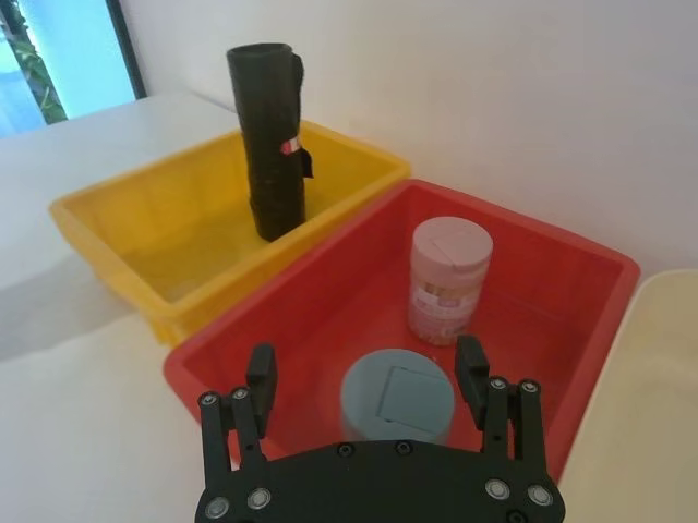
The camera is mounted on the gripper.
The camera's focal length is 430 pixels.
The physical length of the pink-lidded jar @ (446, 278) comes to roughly 8.8 cm.
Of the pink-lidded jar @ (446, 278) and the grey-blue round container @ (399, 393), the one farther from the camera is the pink-lidded jar.
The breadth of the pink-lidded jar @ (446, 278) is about 4.6 cm.
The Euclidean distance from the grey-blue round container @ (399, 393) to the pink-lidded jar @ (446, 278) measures 9.6 cm.
